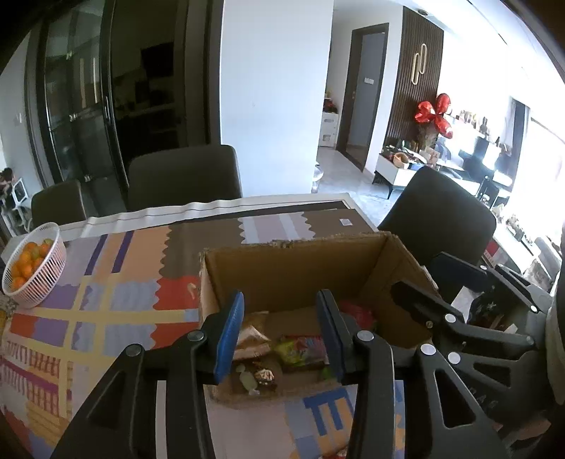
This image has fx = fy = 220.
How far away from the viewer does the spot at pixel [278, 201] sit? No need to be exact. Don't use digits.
Fifty-eight centimetres.
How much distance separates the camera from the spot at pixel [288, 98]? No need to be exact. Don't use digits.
One hundred five centimetres.
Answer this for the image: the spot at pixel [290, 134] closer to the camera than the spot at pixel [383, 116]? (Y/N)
Y.
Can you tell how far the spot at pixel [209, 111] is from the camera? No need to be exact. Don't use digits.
One hundred two centimetres.
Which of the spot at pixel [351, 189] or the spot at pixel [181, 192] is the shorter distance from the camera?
The spot at pixel [181, 192].
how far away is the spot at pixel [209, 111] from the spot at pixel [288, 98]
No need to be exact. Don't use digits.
Forty-six centimetres.
